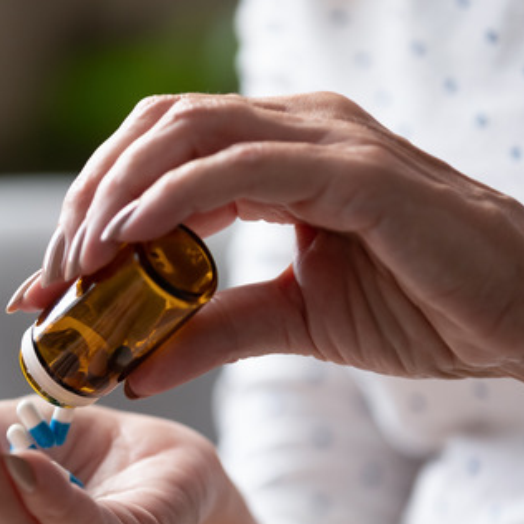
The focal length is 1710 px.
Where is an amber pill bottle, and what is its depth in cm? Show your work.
Location: (116, 317)
Opposite edges: (30, 385), (204, 246)
Size in pixels = √((204 - 30)² + (385 - 246)²) = 223 px
True size ≈ 6.3 cm
Distance = focal length · true size / size in pixels = 1710 · 6.3 / 223 = 48.3 cm
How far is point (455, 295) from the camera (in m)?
0.44
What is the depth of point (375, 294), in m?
0.47
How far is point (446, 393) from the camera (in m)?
0.64
